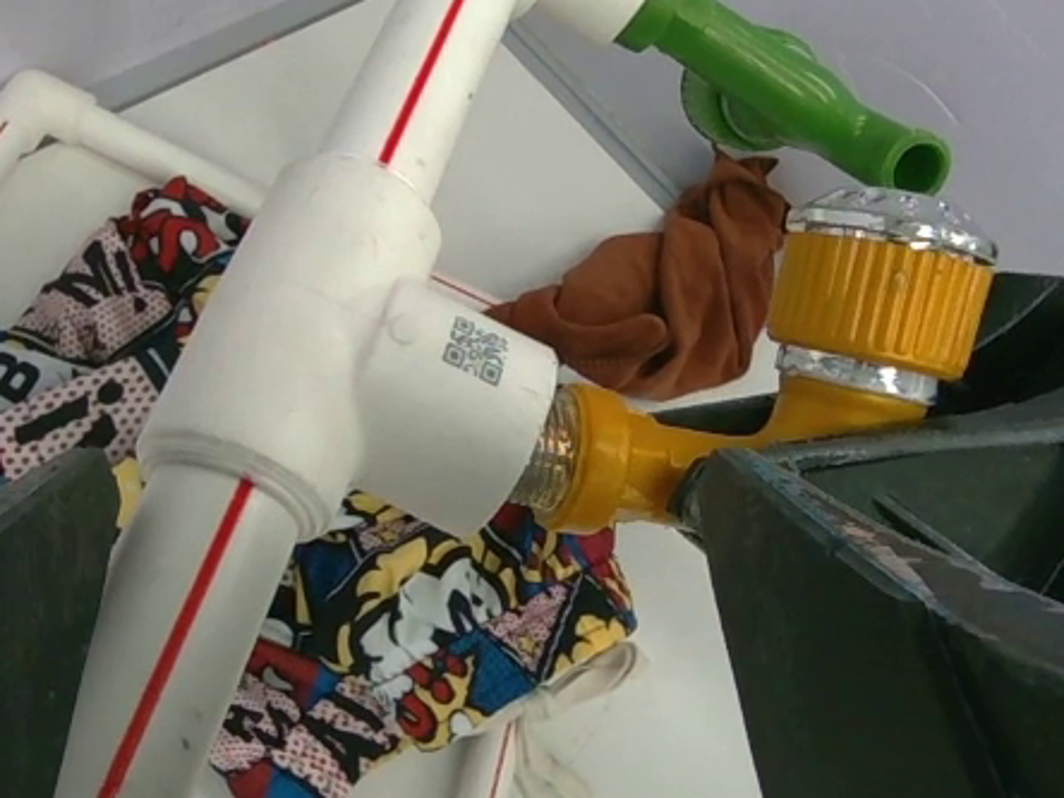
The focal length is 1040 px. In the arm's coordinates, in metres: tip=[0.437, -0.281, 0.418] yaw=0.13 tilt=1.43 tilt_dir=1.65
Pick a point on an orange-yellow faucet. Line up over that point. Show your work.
Orange-yellow faucet: at (880, 291)
Where the gripper would land: (128, 788)
Offset right in the picture: about 0.089 m
Offset up in the picture: about 0.044 m
Picture right, in the arm's axes = (cos(yaw), sin(yaw)) = (cos(0.13), sin(0.13)) = (0.992, 0.130)
Picture up, in the arm's axes = (-sin(yaw), cos(yaw)) = (-0.130, 0.992)
Move = offset right * picture right + offset up * picture up = 0.089 * (0.992, 0.130) + 0.044 * (-0.130, 0.992) = (0.083, 0.055) m
New position = tip + move = (0.437, -0.281) + (0.083, 0.055) = (0.520, -0.226) m
Distance to move = sqrt(0.083^2 + 0.055^2) = 0.100 m
Lined up before moving (within 0.02 m)? 0.100 >= 0.02, so no
